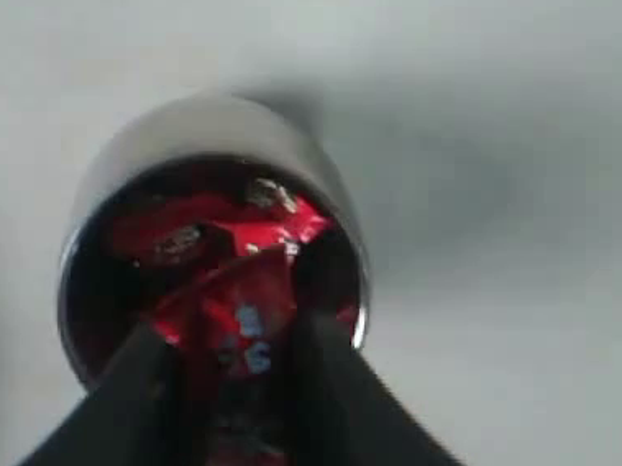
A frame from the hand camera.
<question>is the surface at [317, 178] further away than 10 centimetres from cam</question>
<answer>Yep.</answer>
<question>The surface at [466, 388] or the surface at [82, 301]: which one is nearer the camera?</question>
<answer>The surface at [82, 301].</answer>
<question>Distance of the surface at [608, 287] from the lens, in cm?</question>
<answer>Approx. 26.8 centimetres.</answer>
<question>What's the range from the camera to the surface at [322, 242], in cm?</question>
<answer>Approx. 18.3 centimetres.</answer>
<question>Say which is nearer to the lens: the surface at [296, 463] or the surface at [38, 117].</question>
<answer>The surface at [296, 463].</answer>
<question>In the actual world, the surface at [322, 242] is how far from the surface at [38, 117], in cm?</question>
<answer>Approx. 10.1 centimetres.</answer>
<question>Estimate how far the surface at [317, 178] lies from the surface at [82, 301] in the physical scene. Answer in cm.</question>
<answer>Approx. 5.9 centimetres.</answer>
